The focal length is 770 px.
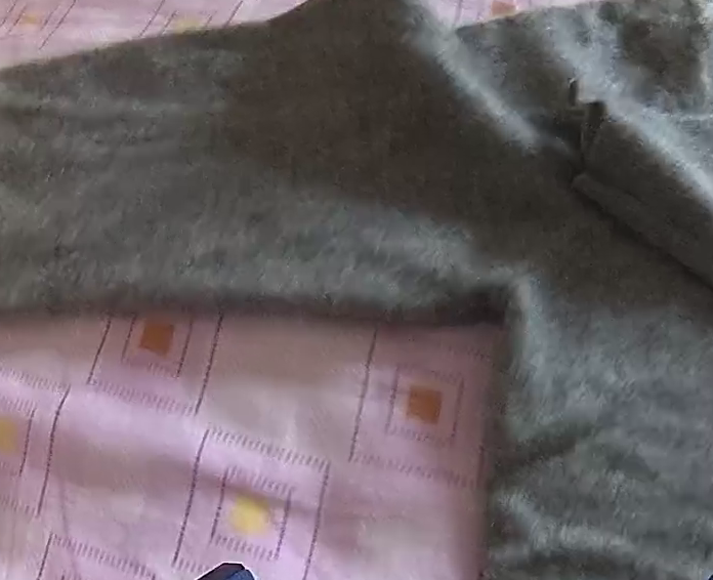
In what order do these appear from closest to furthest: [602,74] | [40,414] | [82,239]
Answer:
[40,414] → [82,239] → [602,74]

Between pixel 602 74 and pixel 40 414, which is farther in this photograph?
pixel 602 74

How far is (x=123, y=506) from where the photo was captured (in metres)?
0.201

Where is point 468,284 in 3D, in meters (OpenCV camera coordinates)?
(0.032, -0.002, 0.216)

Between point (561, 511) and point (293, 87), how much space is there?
0.167m

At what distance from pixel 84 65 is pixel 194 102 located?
0.189 ft

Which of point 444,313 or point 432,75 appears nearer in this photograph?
point 444,313

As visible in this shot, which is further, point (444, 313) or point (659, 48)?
point (659, 48)

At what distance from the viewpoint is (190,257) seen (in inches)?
9.01

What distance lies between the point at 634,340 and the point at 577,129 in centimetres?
8.3

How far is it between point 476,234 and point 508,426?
0.204ft

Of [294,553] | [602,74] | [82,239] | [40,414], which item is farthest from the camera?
[602,74]

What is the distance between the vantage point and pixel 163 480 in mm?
204

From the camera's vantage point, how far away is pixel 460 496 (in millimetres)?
197

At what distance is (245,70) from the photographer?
10.65 inches

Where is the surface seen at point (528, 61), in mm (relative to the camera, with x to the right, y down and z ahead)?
(59, -84, 265)

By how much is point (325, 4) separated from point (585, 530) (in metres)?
0.193

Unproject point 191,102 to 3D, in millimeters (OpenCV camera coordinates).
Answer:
(-61, -68, 266)

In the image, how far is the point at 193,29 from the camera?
0.965 ft

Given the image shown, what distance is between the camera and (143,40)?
283mm

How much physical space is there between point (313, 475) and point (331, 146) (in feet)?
0.356

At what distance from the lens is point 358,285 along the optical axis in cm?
21.8

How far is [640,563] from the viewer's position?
17.8 centimetres
